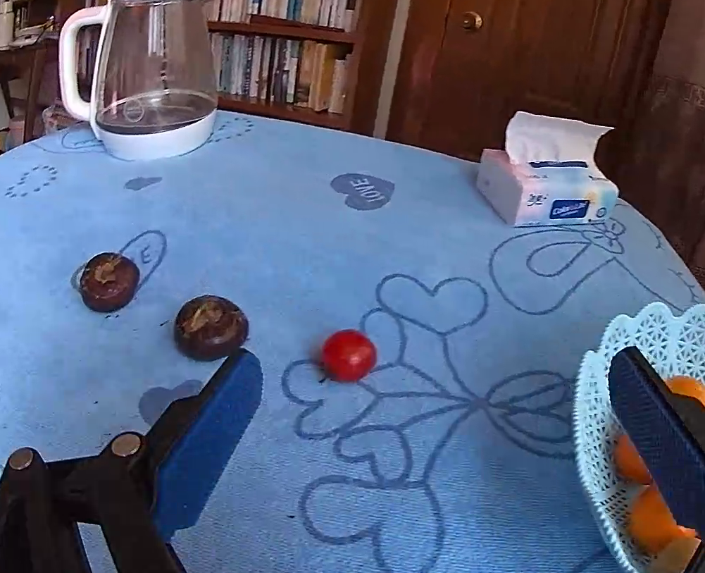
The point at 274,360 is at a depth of 23.6 cm.
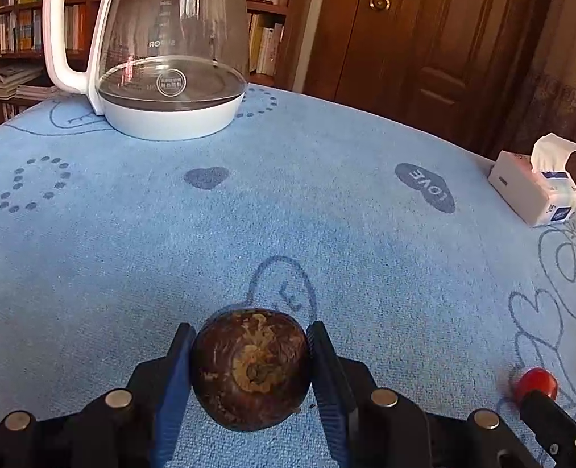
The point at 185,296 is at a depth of 17.4 cm.
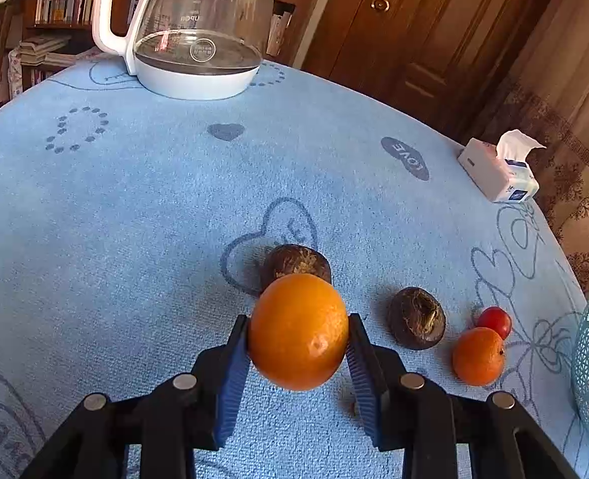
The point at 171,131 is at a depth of 22.9 cm.
